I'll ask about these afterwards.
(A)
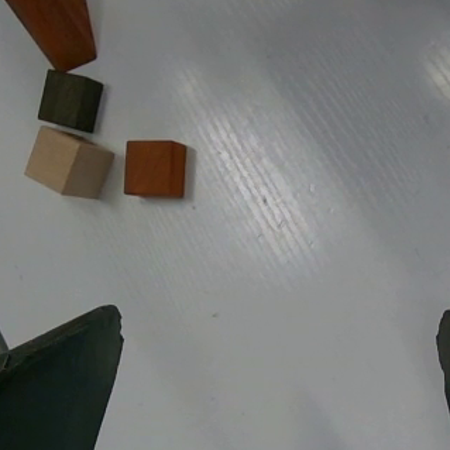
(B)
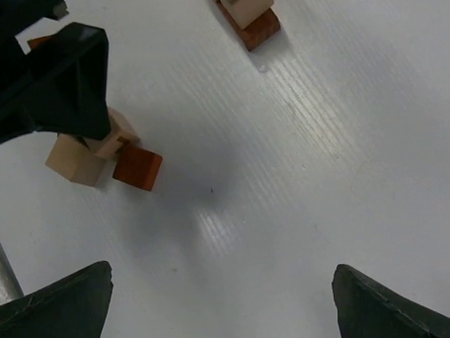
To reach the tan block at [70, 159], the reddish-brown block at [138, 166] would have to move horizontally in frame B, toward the left.
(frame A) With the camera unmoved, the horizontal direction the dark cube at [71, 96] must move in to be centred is right.
